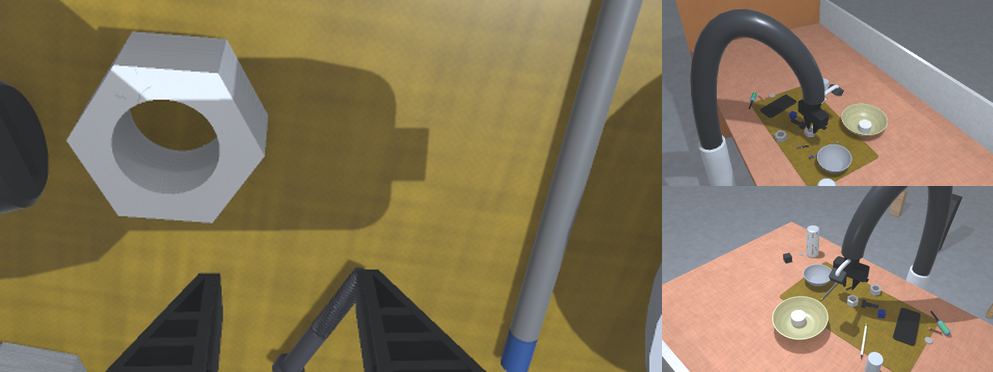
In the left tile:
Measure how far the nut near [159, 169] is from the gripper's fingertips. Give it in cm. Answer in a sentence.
The nut near [159, 169] is 4.9 cm away.

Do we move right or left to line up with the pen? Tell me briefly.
Should be right.

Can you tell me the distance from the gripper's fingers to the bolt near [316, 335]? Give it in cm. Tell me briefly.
6.4 cm, roughly.

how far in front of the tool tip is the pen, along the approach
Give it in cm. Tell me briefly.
3.7 cm ahead.

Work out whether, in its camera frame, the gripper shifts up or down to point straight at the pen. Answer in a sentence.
The answer is up.

